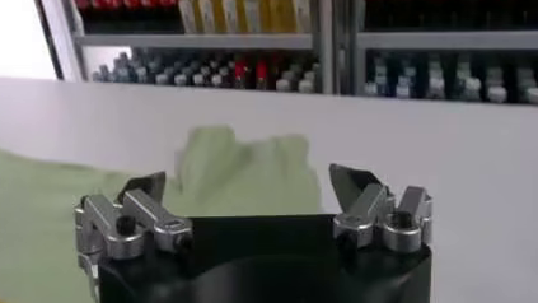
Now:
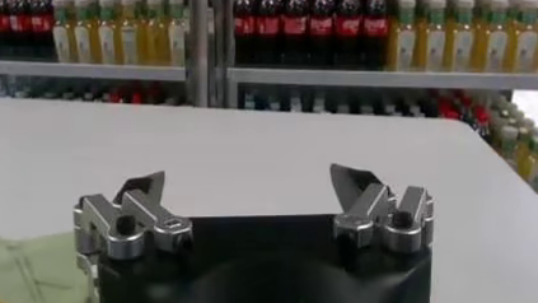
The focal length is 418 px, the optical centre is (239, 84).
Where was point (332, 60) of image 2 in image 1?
[483, 19]
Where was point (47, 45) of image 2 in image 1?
[174, 18]
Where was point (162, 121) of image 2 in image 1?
[298, 110]
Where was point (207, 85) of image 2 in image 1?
[333, 53]
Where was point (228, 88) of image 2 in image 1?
[355, 55]
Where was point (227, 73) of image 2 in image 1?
[355, 38]
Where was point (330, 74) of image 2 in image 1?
[480, 36]
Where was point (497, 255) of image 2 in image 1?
out of view
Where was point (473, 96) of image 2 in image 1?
out of view
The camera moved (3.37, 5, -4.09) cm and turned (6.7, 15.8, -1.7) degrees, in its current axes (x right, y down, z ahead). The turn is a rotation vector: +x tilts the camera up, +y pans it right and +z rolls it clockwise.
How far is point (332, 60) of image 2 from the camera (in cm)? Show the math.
In image 1: (483, 19)
Lens distortion: small
Corrected for the turn = (483, 19) rotated by (-6.7, -15.8, 1.7) degrees = (346, 78)
Parallax in y = 78 - 60 = 18 px
Pixels from centre = 78 - 84 = -6 px
Depth = (focal length · move down - pixels from centre · move ahead) / parallax = (418 · 5 - (-6) · (-4.09)) / 18 = (2090 - 24.54) / 18 = 2065.46 / 18 = 114.7 cm
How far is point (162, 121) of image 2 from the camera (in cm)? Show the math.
In image 1: (298, 110)
Lens distortion: small
Corrected for the turn = (298, 110) rotated by (-6.7, -15.8, 1.7) degrees = (180, 160)
Parallax in y = 160 - 121 = 39 px
Pixels from centre = 160 - 84 = 76 px
Depth = (focal length · move down - pixels from centre · move ahead) / parallax = (418 · 5 - 76 · (-4.09)) / 39 = (2090 - (-310.84)) / 39 = 2400.84 / 39 = 61.6 cm
